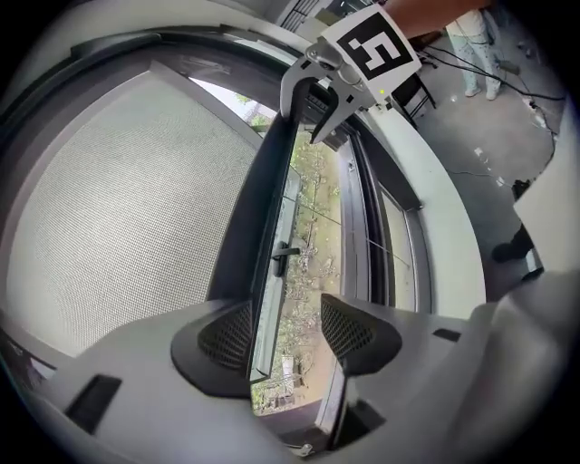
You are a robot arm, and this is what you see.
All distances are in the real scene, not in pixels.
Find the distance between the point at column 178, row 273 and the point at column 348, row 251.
Around 39.9 cm, point to point.

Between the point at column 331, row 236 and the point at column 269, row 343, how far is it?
My estimate is 143.4 cm.

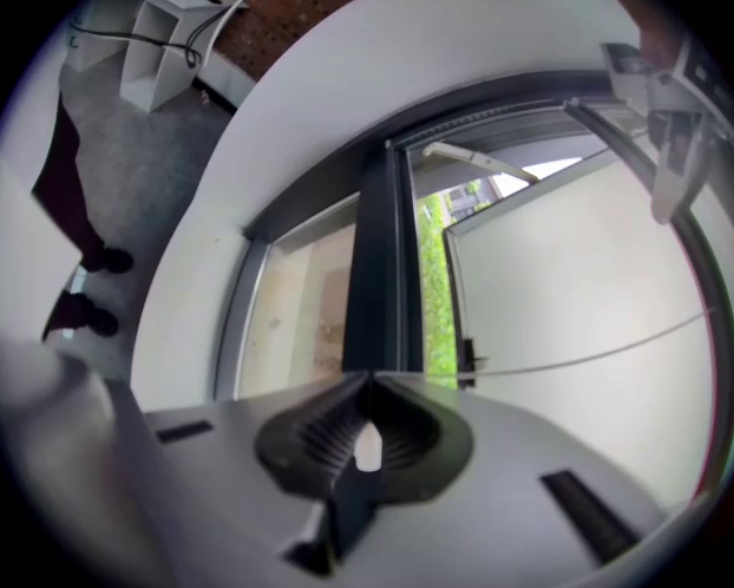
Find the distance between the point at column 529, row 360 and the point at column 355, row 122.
Around 65.2 cm, point to point.

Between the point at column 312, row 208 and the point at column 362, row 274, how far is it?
My estimate is 41.1 cm.

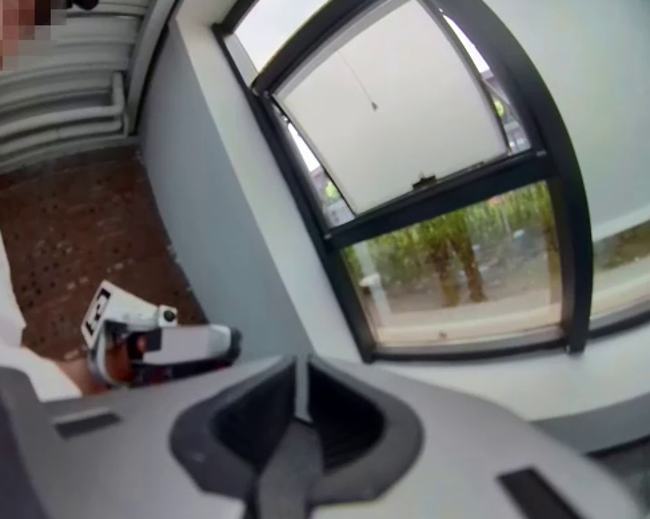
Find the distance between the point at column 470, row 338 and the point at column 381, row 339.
Around 44.8 cm, point to point.

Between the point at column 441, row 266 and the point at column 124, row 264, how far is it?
My estimate is 198.2 cm.

